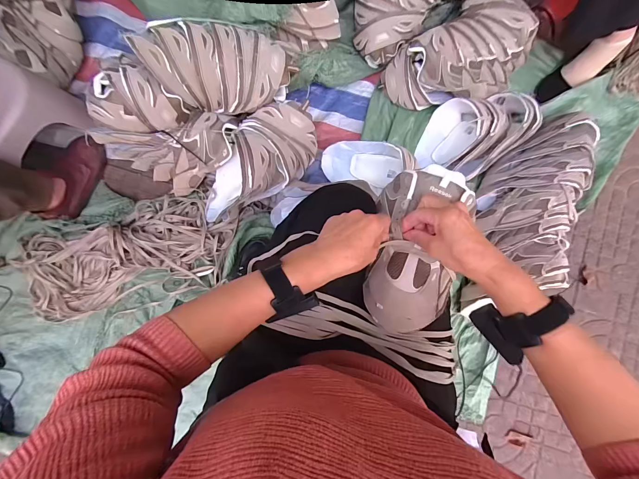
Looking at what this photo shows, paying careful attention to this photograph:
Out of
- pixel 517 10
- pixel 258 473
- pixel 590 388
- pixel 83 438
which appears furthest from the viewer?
pixel 517 10

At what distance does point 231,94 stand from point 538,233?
747mm

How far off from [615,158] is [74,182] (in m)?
1.417

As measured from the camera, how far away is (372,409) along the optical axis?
9.61 inches

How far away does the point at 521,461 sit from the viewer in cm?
75.4

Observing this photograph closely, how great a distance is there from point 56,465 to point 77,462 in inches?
0.42

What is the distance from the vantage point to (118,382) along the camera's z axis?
0.749ft

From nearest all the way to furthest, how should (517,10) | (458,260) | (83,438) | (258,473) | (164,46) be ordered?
(258,473) < (83,438) < (458,260) < (164,46) < (517,10)

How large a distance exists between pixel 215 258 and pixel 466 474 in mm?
689

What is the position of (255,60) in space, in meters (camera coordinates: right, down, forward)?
(-0.127, -0.356, 0.579)

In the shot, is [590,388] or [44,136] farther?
[44,136]

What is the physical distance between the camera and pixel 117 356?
24.8 centimetres

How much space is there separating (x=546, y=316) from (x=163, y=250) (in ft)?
2.466

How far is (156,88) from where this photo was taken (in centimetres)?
57.3

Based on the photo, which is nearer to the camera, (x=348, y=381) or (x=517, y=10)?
(x=348, y=381)

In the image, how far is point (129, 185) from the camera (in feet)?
2.625

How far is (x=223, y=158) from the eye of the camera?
69.1 cm

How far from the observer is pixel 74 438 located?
18.6 centimetres

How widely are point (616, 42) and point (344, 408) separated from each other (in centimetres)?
102.5

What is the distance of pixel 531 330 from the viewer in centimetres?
29.9

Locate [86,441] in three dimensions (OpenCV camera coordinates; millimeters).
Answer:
(-149, 129, 186)

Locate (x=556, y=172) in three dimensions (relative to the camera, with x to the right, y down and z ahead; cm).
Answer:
(54.9, -15.5, 67.4)
